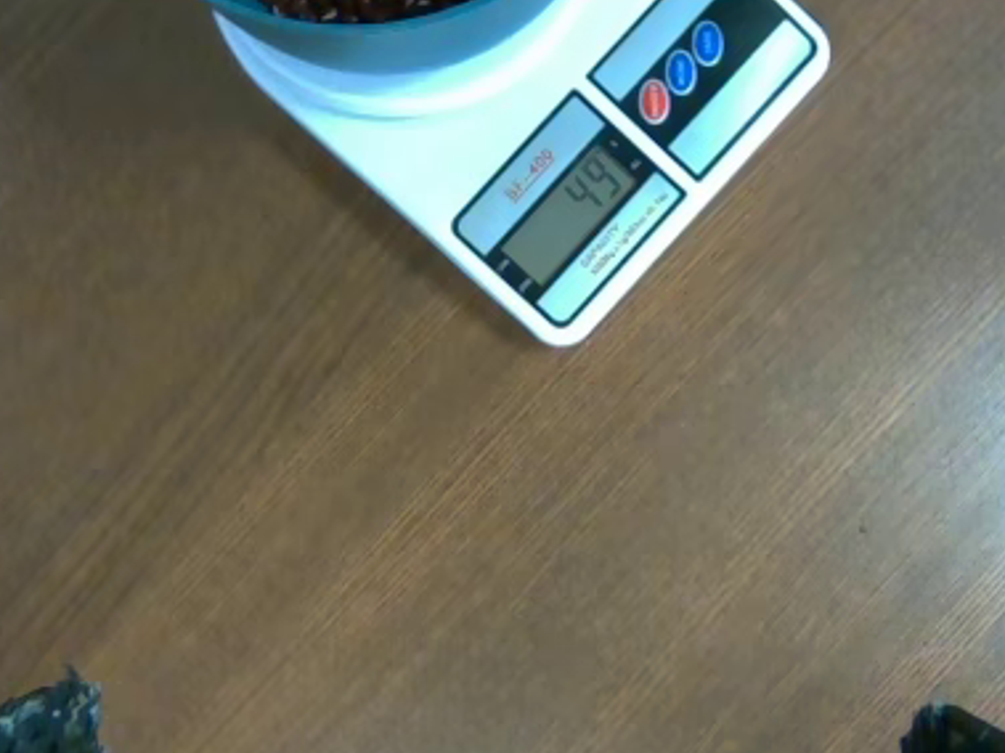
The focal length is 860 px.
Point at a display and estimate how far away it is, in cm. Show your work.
Location: (592, 189)
Edges: (521, 266), (618, 161)
Apparent size = sqrt((618 - 521)^2 + (266 - 161)^2) = 143 px
Actual size ≈ 5.2 cm
Distance from the camera = focal length * actual size / apparent size = 860 * 5.2 / 143 = 31.3 cm
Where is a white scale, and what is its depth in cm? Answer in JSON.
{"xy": [550, 149], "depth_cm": 30.9}
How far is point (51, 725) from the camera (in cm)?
8.6
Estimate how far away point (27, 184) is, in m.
0.338
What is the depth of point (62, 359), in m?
0.333
